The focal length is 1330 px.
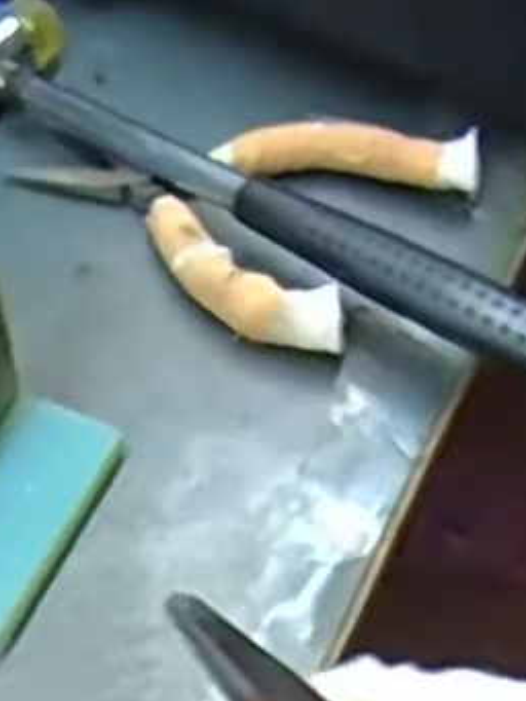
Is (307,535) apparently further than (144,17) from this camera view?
No

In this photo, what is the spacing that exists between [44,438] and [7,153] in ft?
0.40

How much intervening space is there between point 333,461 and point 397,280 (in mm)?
53

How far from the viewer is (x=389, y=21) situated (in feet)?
1.44

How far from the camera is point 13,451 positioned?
1.168 ft

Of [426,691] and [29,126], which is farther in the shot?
[29,126]

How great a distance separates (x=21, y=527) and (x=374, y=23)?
0.21 metres

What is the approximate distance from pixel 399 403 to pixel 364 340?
2.8 cm

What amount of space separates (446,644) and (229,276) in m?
0.86

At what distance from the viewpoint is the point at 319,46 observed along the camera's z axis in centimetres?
45.5

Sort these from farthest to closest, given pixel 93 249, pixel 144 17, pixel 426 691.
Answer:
pixel 144 17 → pixel 93 249 → pixel 426 691

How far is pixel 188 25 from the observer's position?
0.47 meters

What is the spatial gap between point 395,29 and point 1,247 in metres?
0.15

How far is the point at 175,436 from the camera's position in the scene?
375 mm

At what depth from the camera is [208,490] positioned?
364mm

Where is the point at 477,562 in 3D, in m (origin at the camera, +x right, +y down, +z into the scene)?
(0.187, 0.183, 1.173)

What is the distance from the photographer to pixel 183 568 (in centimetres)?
34.9

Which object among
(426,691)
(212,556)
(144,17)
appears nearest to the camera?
(426,691)

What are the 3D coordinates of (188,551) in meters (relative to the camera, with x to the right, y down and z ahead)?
(-0.020, 0.052, 0.352)

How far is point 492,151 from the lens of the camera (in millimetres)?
435

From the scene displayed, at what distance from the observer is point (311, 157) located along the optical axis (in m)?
0.43

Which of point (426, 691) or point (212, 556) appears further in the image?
point (212, 556)

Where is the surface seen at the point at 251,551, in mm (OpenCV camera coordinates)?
(-3, 52, 351)
